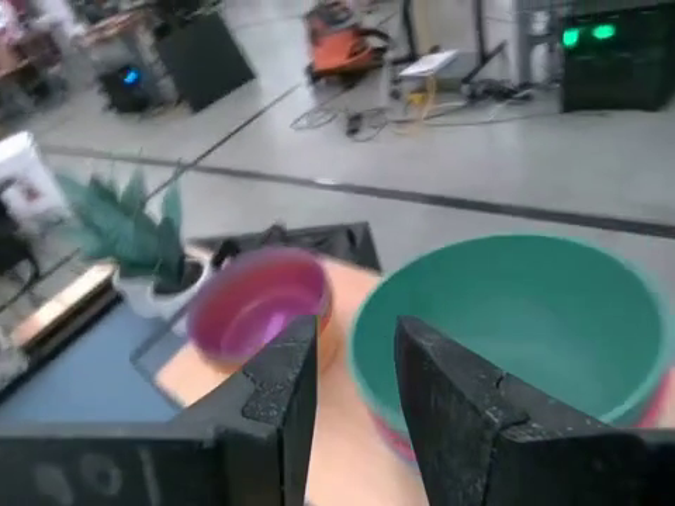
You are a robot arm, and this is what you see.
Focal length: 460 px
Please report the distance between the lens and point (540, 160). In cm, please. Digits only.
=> 237.7
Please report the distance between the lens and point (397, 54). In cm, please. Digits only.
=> 393.4
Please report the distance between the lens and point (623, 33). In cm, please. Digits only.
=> 247.2
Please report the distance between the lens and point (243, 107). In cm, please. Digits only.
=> 388.4
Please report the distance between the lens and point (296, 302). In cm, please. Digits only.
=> 39.3
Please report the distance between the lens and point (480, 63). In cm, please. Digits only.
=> 333.5
